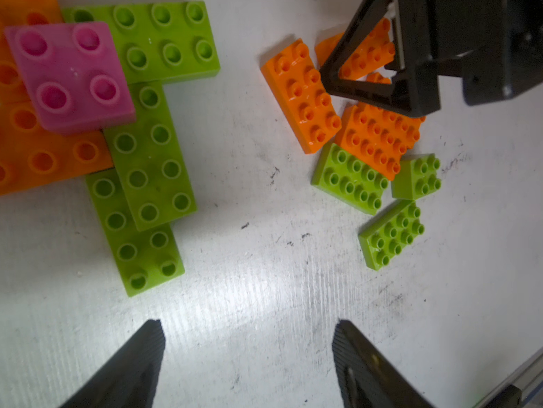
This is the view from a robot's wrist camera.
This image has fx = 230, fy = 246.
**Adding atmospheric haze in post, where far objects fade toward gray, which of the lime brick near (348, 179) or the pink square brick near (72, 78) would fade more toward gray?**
the lime brick

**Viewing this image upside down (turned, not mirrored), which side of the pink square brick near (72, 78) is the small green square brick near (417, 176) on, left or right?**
left

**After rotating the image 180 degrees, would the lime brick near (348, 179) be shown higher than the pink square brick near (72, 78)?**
yes

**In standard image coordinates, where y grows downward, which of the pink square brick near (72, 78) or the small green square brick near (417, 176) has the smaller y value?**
the pink square brick

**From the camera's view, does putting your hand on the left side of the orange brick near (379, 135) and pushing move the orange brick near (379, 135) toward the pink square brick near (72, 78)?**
no

